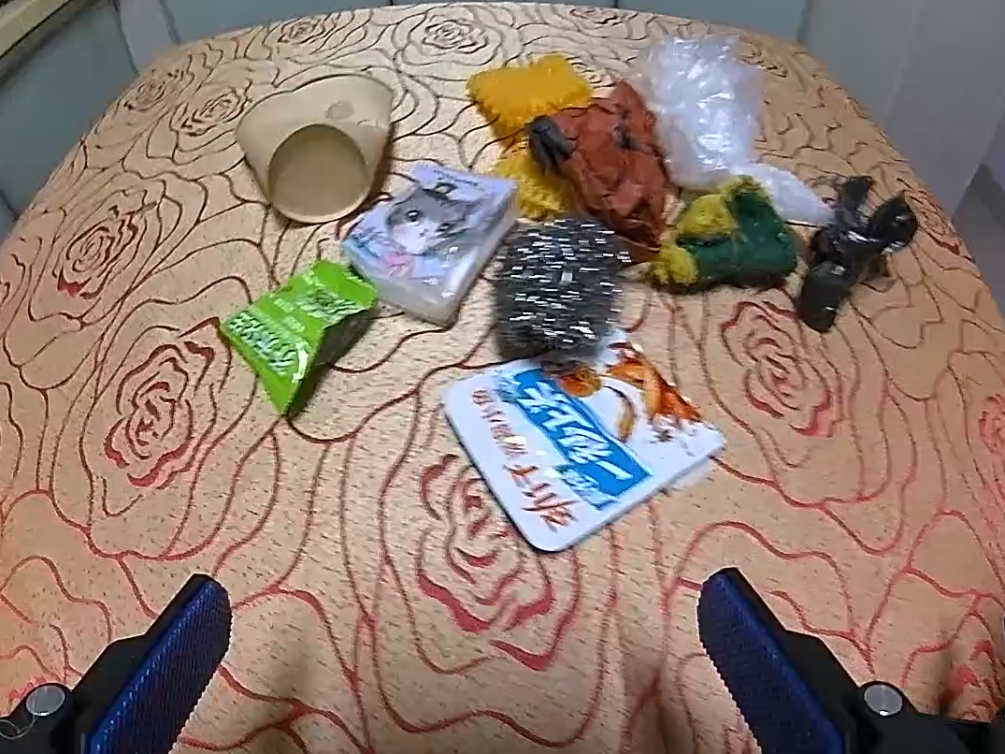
What vertical direction in the picture is the green snack packet from the beige paper cup, up or down?
down

In terms of width, is the green snack packet smaller than 9 cm?
yes

Which lateral direction should the beige paper cup be displaced in so that it is horizontally centred in the frame, the camera remaining stationary?
right

answer left or right: which way must the green snack packet move to be horizontally centred in the image?
right

